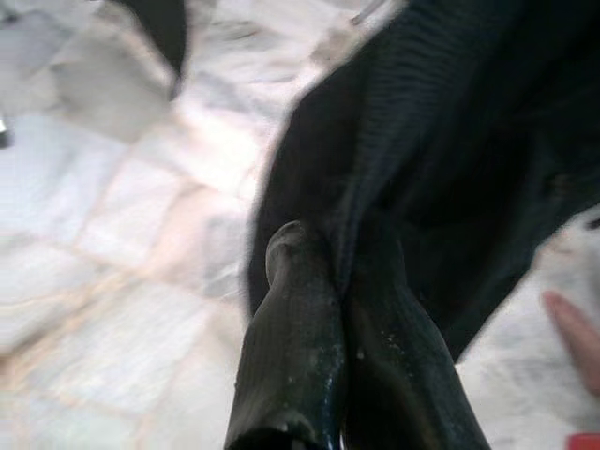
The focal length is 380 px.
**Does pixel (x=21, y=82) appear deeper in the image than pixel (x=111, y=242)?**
yes

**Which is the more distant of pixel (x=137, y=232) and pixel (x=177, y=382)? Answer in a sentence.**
That's pixel (x=137, y=232).

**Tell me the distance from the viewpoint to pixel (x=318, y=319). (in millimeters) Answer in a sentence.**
That's 58 mm.

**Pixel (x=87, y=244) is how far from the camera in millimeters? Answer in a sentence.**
That's 717 mm.

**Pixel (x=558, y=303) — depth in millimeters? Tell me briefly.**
Roughly 869 mm.

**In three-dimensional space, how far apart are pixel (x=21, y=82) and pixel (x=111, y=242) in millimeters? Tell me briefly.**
Best guess: 463 mm.

